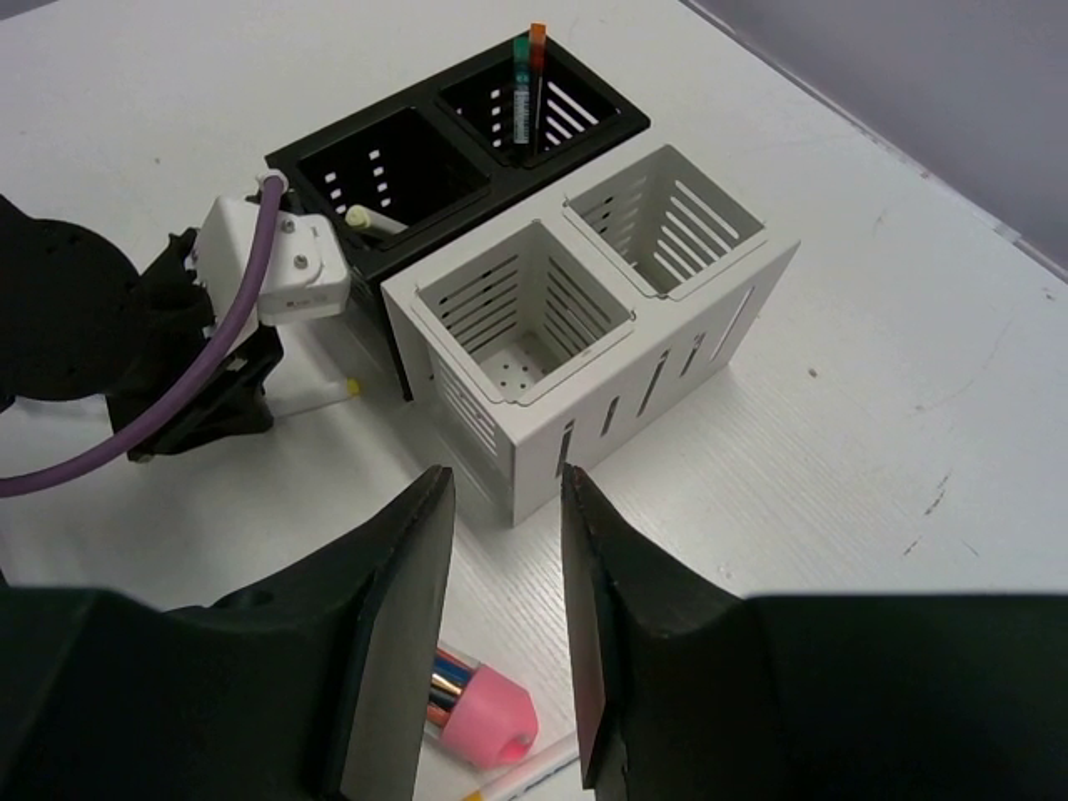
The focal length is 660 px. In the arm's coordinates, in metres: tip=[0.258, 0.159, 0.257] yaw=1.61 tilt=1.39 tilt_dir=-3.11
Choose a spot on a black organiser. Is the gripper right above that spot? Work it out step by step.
Black organiser: pixel (428, 157)
Where the gripper would land: (509, 649)
Gap right in the picture: about -0.055 m
Gap up in the picture: about 0.257 m
Picture right, in the arm's axes = (cos(yaw), sin(yaw)) = (cos(1.61), sin(1.61)) = (-0.039, 0.999)
Picture up, in the arm's axes = (-sin(yaw), cos(yaw)) = (-0.999, -0.039)
Move = gap right * picture right + gap up * picture up = -0.055 * (-0.039, 0.999) + 0.257 * (-0.999, -0.039) = (-0.255, -0.065) m
Target = tip + move = (0.258, 0.159) + (-0.255, -0.065) = (0.003, 0.094) m
Distance to move = sqrt((-0.255)^2 + (-0.065)^2) = 0.263 m
Lined up (within 0.02 m)? 0.263 >= 0.02, so no
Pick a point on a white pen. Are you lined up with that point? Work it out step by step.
White pen: pixel (551, 760)
Where the gripper would land: (509, 649)
Gap right in the picture: about 0.023 m
Gap up in the picture: about -0.055 m
Picture right, in the arm's axes = (cos(yaw), sin(yaw)) = (cos(1.61), sin(1.61)) = (-0.039, 0.999)
Picture up, in the arm's axes = (-sin(yaw), cos(yaw)) = (-0.999, -0.039)
Move = gap right * picture right + gap up * picture up = 0.023 * (-0.039, 0.999) + (-0.055) * (-0.999, -0.039) = (0.054, 0.025) m
Target = tip + move = (0.258, 0.159) + (0.054, 0.025) = (0.312, 0.184) m
Distance to move = sqrt(0.054^2 + 0.025^2) = 0.060 m
Lined up (within 0.02 m)? 0.060 >= 0.02, so no
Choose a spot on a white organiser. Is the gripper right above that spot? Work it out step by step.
White organiser: pixel (554, 329)
Where the gripper would land: (509, 649)
Gap right in the picture: about 0.023 m
Gap up in the picture: about 0.176 m
Picture right, in the arm's axes = (cos(yaw), sin(yaw)) = (cos(1.61), sin(1.61)) = (-0.039, 0.999)
Picture up, in the arm's axes = (-sin(yaw), cos(yaw)) = (-0.999, -0.039)
Move = gap right * picture right + gap up * picture up = 0.023 * (-0.039, 0.999) + 0.176 * (-0.999, -0.039) = (-0.177, 0.016) m
Target = tip + move = (0.258, 0.159) + (-0.177, 0.016) = (0.081, 0.175) m
Distance to move = sqrt((-0.177)^2 + 0.016^2) = 0.178 m
Lined up (within 0.02 m)? 0.178 >= 0.02, so no
